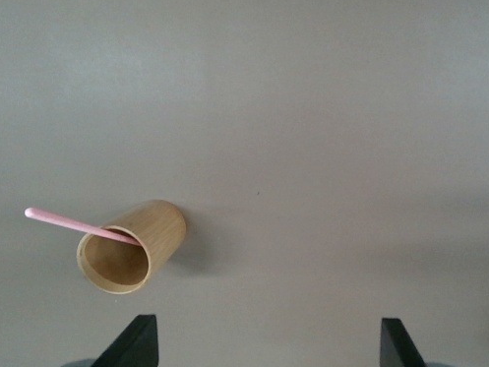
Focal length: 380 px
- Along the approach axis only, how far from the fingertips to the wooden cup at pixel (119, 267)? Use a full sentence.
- Along the tool axis, the wooden cup at pixel (119, 267) sits beyond the tool tip by 28.8 centimeters.
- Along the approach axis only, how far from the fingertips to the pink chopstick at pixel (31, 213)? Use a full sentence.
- Along the tool axis, the pink chopstick at pixel (31, 213) sits beyond the tool tip by 16.0 centimeters.
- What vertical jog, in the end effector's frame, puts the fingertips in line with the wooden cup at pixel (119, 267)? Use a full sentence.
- The TCP, moving up or down in gripper coordinates to center on the wooden cup at pixel (119, 267), needs to go 7.0 centimeters down.
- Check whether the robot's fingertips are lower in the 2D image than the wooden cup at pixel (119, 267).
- Yes.
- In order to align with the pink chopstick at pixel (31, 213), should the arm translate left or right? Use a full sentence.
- The lateral correction needed for the pink chopstick at pixel (31, 213) is to the left.
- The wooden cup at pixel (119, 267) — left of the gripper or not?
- Yes
